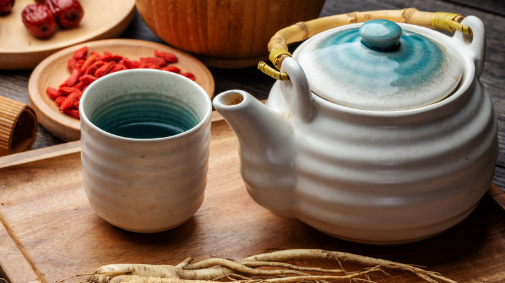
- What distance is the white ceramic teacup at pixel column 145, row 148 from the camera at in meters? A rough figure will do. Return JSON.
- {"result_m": 0.48}
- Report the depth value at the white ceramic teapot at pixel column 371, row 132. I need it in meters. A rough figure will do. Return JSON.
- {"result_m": 0.48}
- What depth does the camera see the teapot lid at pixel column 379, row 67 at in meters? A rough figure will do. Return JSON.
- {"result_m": 0.49}
